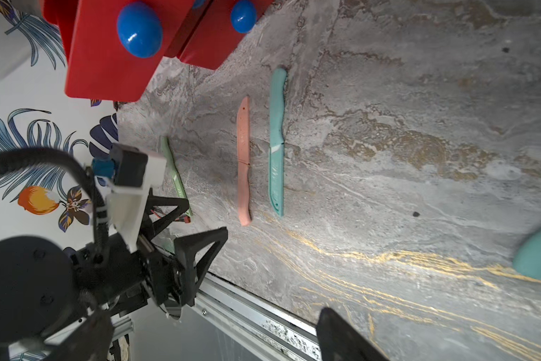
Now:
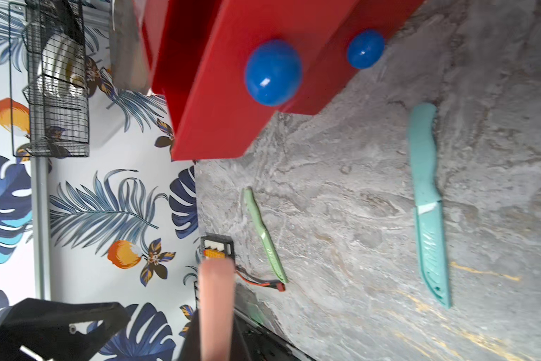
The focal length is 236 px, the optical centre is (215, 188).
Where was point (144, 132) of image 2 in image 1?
[56, 69]
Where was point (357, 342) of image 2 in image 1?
[234, 251]
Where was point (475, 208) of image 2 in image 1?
[299, 148]
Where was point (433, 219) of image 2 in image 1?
[278, 156]
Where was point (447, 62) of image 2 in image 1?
[295, 38]
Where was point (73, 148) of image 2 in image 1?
out of view
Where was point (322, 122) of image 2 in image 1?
[220, 77]
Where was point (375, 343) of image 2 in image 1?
[243, 249]
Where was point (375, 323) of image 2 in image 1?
[244, 235]
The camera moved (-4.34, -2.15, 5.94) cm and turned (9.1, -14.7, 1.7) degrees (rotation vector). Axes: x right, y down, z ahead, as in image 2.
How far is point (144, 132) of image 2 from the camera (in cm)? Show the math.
Same point in image 1: (56, 69)
Lens distortion: small, but non-square pixels can throw off triangulation
Estimated depth ~ 70.8 cm
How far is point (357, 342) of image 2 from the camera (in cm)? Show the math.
Same point in image 1: (234, 251)
Lens distortion: small, but non-square pixels can throw off triangulation
Estimated depth ~ 28.2 cm
